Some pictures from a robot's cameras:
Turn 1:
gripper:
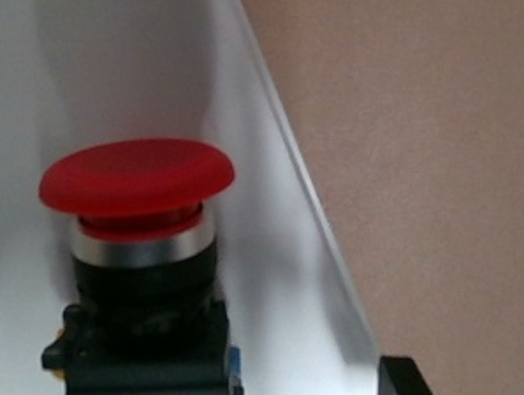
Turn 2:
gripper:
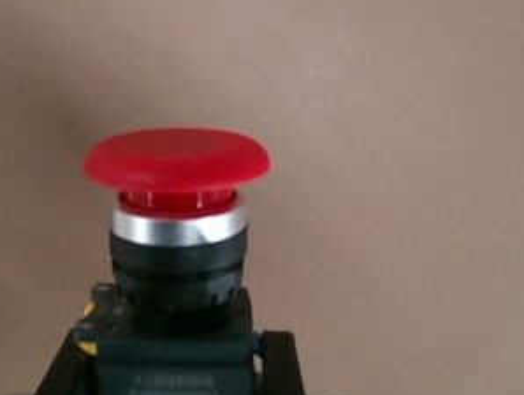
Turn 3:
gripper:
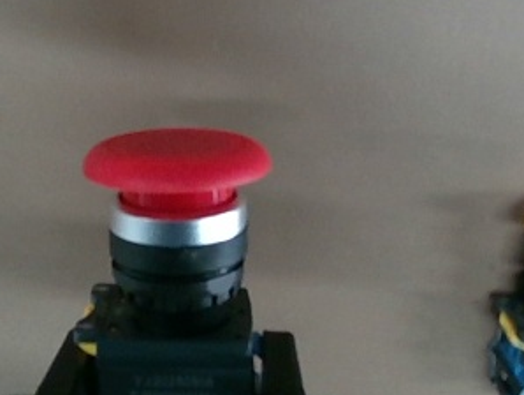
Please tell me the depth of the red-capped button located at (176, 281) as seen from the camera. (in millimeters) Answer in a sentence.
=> It's about 139 mm away.
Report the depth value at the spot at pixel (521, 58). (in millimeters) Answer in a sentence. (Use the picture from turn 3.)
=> It's 218 mm away.
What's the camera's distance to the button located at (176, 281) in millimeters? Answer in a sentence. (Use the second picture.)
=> That's 138 mm.
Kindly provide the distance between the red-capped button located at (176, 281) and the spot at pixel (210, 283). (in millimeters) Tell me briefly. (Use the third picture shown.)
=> Straight line: 7 mm.
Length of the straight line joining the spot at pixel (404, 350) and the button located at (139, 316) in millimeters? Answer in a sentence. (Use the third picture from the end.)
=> The distance is about 223 mm.
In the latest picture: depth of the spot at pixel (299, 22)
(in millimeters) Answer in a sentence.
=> It's 208 mm away.
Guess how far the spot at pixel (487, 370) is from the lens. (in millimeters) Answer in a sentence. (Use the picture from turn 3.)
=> I'd estimate 270 mm.
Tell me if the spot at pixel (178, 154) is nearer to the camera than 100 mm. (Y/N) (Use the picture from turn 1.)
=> N.
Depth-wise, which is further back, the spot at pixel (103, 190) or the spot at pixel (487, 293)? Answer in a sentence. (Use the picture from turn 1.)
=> The spot at pixel (487, 293) lies farther out.
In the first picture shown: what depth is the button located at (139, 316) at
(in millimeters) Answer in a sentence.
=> The button located at (139, 316) sits about 134 mm away.
